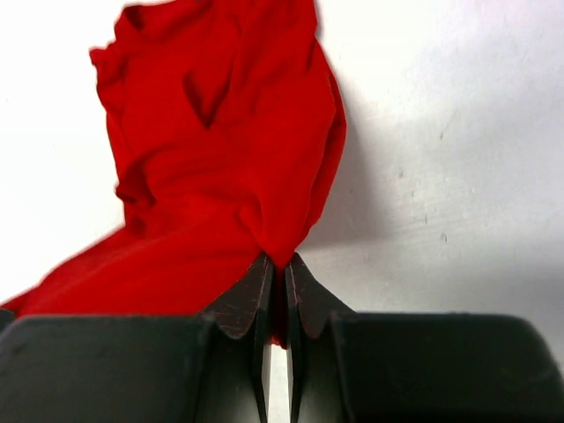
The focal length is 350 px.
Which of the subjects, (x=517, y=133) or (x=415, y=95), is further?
(x=415, y=95)

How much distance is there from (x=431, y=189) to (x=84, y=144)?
382 millimetres

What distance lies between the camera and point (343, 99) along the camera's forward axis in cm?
26.7

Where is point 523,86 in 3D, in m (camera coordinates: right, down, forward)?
(0.153, -0.077, 0.215)

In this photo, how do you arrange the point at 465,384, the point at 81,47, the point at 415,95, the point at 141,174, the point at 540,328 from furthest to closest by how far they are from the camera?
the point at 81,47 > the point at 141,174 > the point at 415,95 > the point at 540,328 > the point at 465,384

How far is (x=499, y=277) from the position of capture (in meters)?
0.214

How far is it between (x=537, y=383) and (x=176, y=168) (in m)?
0.289

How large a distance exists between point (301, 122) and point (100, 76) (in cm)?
24.7

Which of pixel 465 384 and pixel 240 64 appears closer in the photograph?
pixel 465 384

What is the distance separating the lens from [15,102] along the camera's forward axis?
1.587 ft

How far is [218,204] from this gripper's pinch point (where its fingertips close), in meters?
0.129

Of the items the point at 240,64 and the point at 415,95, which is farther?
the point at 240,64

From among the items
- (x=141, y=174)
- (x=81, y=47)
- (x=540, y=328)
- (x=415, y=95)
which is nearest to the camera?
(x=540, y=328)

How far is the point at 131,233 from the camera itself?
0.303m

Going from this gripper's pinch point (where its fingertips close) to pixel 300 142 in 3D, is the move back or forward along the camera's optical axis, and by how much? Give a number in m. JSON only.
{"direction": "forward", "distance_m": 0.098}

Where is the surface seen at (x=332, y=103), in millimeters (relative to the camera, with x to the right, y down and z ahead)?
(38, -77, 249)

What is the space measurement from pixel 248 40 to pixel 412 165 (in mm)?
164

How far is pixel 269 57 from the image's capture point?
27.9cm

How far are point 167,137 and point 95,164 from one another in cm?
14.8

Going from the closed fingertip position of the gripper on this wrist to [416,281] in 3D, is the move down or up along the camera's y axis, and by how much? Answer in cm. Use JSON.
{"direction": "down", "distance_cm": 3.0}

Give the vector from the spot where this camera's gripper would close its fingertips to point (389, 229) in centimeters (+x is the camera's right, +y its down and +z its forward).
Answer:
(8.1, -0.5, 9.6)

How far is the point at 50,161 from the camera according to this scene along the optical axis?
436mm

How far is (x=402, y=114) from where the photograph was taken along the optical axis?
0.810 ft

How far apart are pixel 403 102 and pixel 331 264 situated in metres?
0.129

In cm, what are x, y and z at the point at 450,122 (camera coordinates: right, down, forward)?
(11.5, -5.9, 23.2)

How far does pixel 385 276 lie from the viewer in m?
0.244

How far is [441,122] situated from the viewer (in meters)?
0.235
